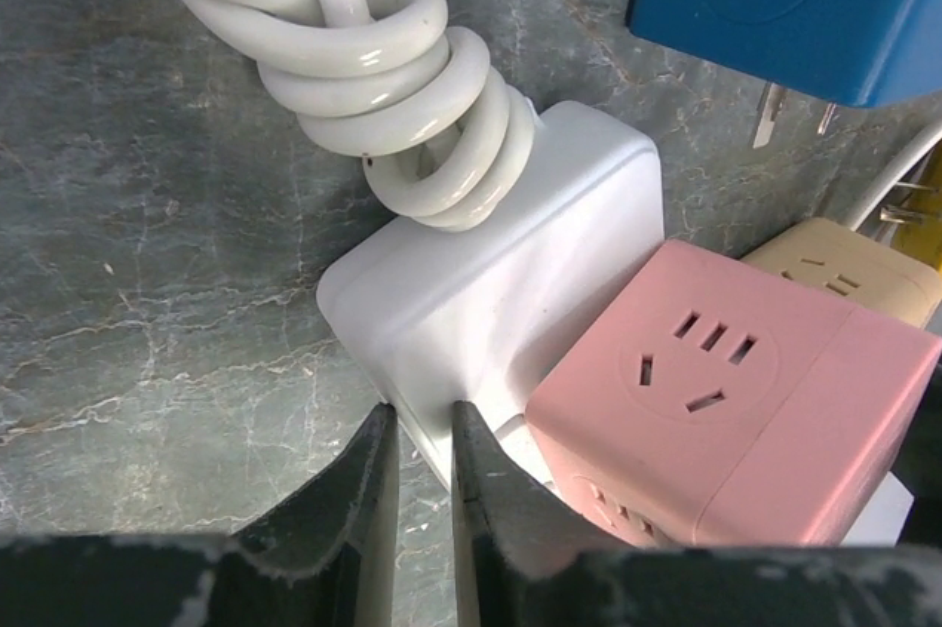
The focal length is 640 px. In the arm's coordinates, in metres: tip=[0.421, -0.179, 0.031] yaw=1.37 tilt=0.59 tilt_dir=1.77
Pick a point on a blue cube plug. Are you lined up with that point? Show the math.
Blue cube plug: pixel (867, 42)
Going straight down, the gripper lands at: (370, 355)
Offset right in the image ≈ 0.071 m
Offset up in the image ≈ 0.080 m
Image right, in the arm's axes = (cos(yaw), sin(yaw)) = (cos(1.37), sin(1.37)) = (0.199, 0.980)
Image up, in the arm's axes = (-sin(yaw), cos(yaw)) = (-0.980, 0.199)
Move = offset right × image right + offset up × image up = 0.071 × (0.199, 0.980) + 0.080 × (-0.980, 0.199) = (-0.064, 0.085) m
Goal = tip + move = (0.421, -0.179) + (-0.064, 0.085) = (0.357, -0.094) m
Distance to move = √((-0.064)² + 0.085²) = 0.106 m
Lined up (within 0.02 m)? 0.106 ≥ 0.02, so no
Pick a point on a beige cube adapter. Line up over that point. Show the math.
Beige cube adapter: pixel (824, 257)
Going straight down, the gripper lands at: (370, 355)
Offset right in the image ≈ 0.176 m
Offset up in the image ≈ -0.015 m (measured in the arm's xy plane; from this camera angle, the point appears above the landing spot)
Image right, in the arm's axes = (cos(yaw), sin(yaw)) = (cos(1.37), sin(1.37)) = (0.199, 0.980)
Image up, in the arm's axes = (-sin(yaw), cos(yaw)) = (-0.980, 0.199)
Move = offset right × image right + offset up × image up = 0.176 × (0.199, 0.980) + (-0.015) × (-0.980, 0.199) = (0.050, 0.169) m
Goal = tip + move = (0.421, -0.179) + (0.050, 0.169) = (0.471, -0.010) m
Distance to move = √(0.050² + 0.169²) = 0.176 m
Lined up before moving (within 0.02 m)? 0.176 ≥ 0.02, so no
